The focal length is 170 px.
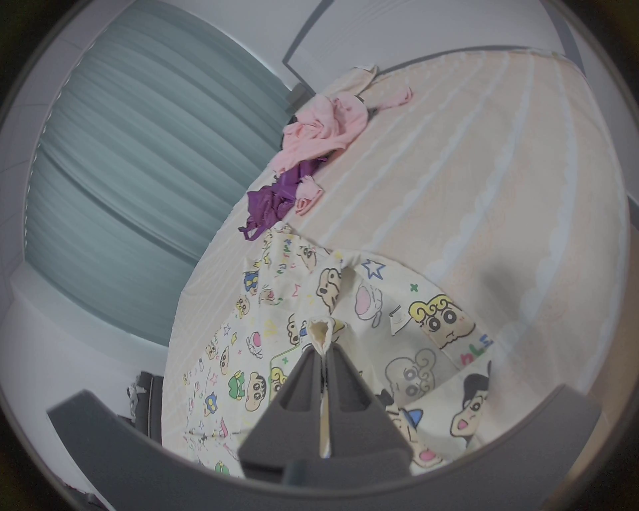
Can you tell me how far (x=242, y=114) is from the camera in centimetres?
109.3

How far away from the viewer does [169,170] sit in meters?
1.020

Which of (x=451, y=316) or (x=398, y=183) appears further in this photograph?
(x=398, y=183)

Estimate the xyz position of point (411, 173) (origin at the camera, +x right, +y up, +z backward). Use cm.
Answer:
(12.3, 10.9, -19.8)

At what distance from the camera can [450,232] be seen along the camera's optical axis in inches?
5.26

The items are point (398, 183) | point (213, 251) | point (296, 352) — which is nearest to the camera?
point (296, 352)

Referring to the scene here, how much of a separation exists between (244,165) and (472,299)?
1594 millimetres

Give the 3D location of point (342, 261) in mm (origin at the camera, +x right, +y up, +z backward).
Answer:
(24, -6, -177)

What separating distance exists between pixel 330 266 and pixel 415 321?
3.88 inches

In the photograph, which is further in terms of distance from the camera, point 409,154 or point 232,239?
point 232,239

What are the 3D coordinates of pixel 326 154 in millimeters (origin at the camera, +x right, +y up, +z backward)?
(20, 252, -394)

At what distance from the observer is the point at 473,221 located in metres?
0.121

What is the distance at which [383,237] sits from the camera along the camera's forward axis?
18.4 cm

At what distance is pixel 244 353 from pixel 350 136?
483 mm

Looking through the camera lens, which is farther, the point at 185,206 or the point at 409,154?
the point at 185,206

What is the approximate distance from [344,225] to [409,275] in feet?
0.408

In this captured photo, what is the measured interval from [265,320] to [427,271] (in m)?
0.205

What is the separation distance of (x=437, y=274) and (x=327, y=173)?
0.315 meters

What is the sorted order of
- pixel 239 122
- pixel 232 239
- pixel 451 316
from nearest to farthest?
1. pixel 451 316
2. pixel 232 239
3. pixel 239 122

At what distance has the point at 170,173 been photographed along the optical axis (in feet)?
3.391

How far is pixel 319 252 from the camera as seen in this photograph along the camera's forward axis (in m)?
0.224

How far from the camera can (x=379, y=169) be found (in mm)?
246

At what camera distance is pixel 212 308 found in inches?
18.29
